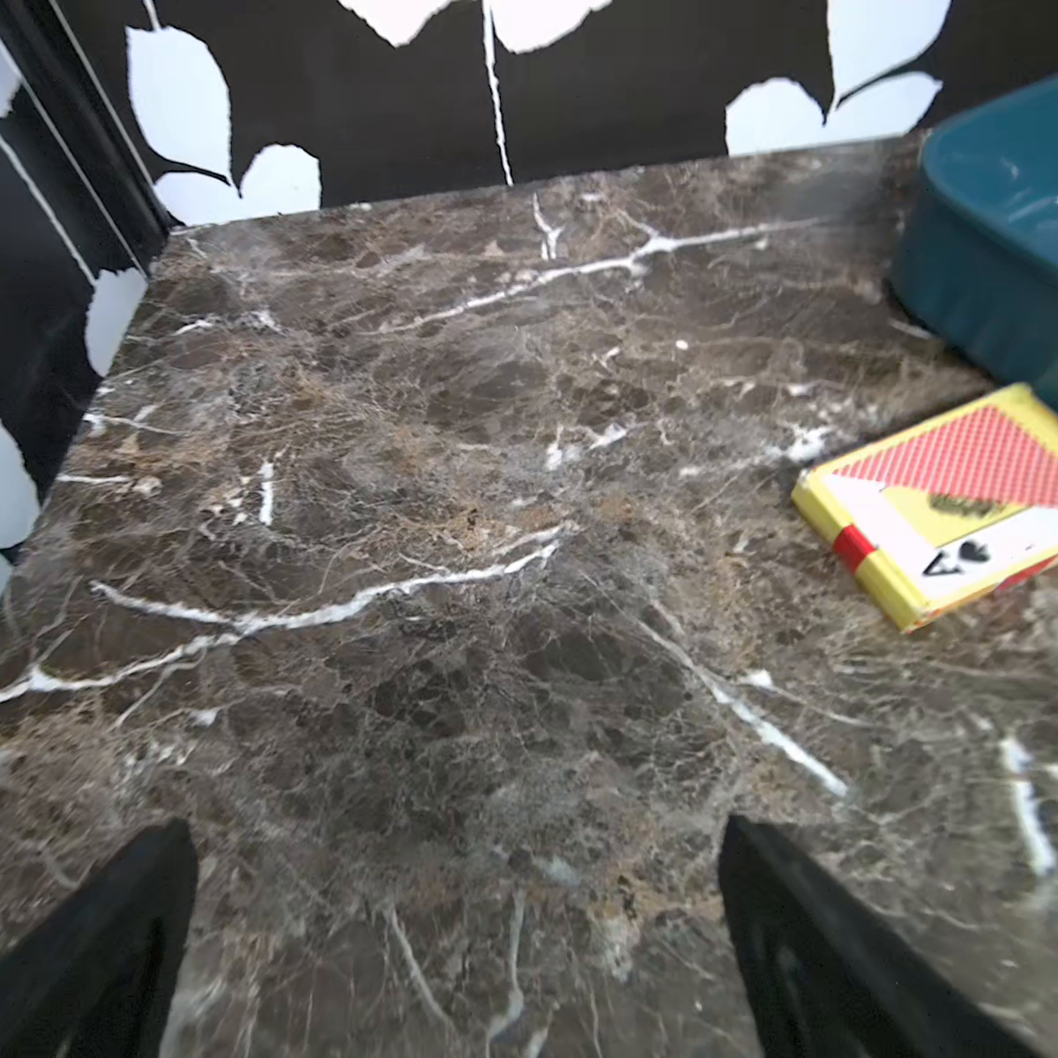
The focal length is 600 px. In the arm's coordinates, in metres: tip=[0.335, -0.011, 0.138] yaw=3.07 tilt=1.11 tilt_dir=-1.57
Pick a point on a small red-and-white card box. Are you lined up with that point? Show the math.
Small red-and-white card box: at (972, 503)
Spot straight below the gripper: (510, 919)
Gap right in the image ~ 0.186 m
Gap up in the image ~ 0.122 m
Image right, in the arm's axes = (cos(yaw), sin(yaw)) = (cos(3.07), sin(3.07)) = (-0.997, 0.072)
Image up, in the arm's axes = (-sin(yaw), cos(yaw)) = (-0.072, -0.997)
Move = gap right * image right + gap up * image up = 0.186 * (-0.997, 0.072) + 0.122 * (-0.072, -0.997) = (-0.194, -0.108) m
New position = tip + move = (0.335, -0.011) + (-0.194, -0.108) = (0.141, -0.119) m
Distance to move = sqrt((-0.194)**2 + (-0.108)**2) = 0.222 m
Lined up (within 0.02 m)? 0.222 >= 0.02, so no
